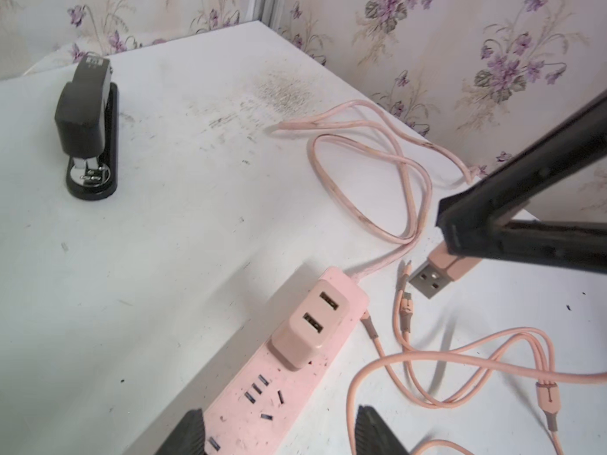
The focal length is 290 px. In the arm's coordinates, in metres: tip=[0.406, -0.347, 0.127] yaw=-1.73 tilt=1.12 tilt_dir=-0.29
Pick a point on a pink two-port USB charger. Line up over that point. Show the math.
Pink two-port USB charger: at (310, 329)
Spot straight below the gripper: (243, 449)
Gap right in the image: about 0.025 m
Gap up in the image: about 0.050 m
Image right, in the arm's axes = (cos(yaw), sin(yaw)) = (cos(-1.73), sin(-1.73)) = (-0.159, -0.987)
Image up, in the arm's axes = (-sin(yaw), cos(yaw)) = (0.987, -0.159)
Move = gap right * image right + gap up * image up = 0.025 * (-0.159, -0.987) + 0.050 * (0.987, -0.159) = (0.045, -0.033) m
Goal = tip + move = (0.406, -0.347) + (0.045, -0.033) = (0.451, -0.380) m
Length of the move = sqrt(0.045^2 + (-0.033)^2) = 0.056 m
Lined up to begin with (within 0.02 m)? 0.056 >= 0.02, so no
